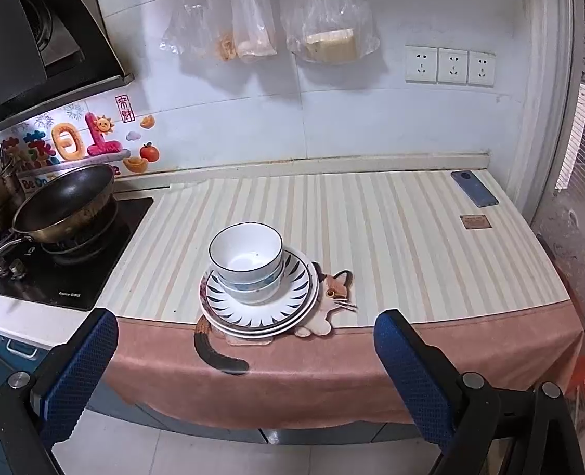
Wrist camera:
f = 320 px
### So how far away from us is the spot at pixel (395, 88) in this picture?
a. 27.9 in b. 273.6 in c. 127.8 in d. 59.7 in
a

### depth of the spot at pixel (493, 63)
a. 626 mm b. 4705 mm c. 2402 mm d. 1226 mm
a

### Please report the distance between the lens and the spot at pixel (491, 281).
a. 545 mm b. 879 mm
a

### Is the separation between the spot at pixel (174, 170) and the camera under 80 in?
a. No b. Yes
b

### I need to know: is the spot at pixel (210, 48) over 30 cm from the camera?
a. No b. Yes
b

